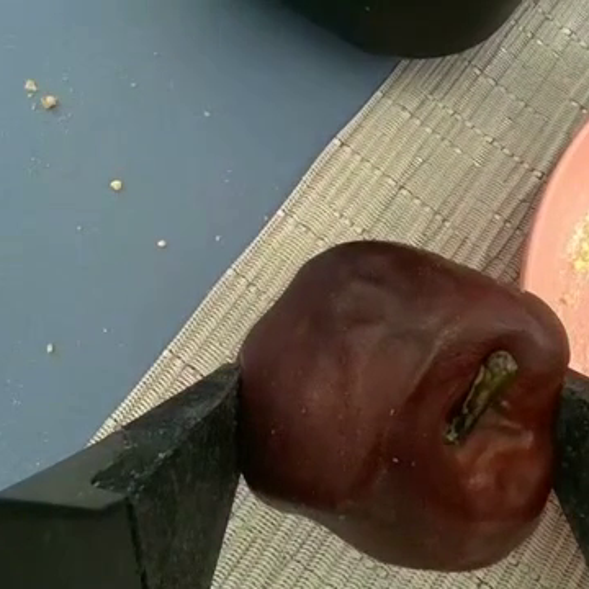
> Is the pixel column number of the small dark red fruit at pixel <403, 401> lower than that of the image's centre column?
No
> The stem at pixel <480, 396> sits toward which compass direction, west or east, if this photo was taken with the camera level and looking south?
West
